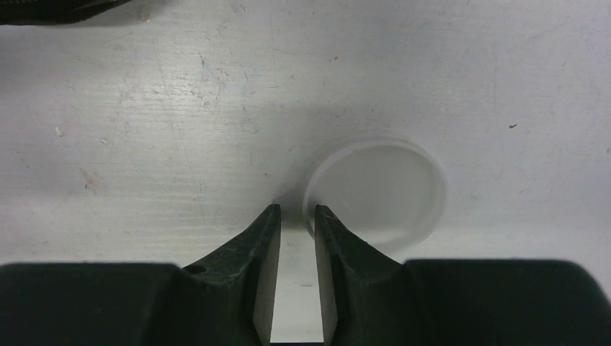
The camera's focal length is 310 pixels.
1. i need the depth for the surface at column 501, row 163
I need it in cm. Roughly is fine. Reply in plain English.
The surface at column 501, row 163 sits 14 centimeters from the camera.
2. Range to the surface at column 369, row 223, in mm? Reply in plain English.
Relative to the camera, the surface at column 369, row 223 sits at a depth of 150 millimeters.
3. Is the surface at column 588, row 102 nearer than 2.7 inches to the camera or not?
no
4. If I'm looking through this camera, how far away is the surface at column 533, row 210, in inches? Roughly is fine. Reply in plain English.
From the viewpoint of this photo, the surface at column 533, row 210 is 6 inches away.
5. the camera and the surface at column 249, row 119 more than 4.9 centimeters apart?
yes
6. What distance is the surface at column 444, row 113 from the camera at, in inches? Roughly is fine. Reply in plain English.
From the viewpoint of this photo, the surface at column 444, row 113 is 5 inches away.
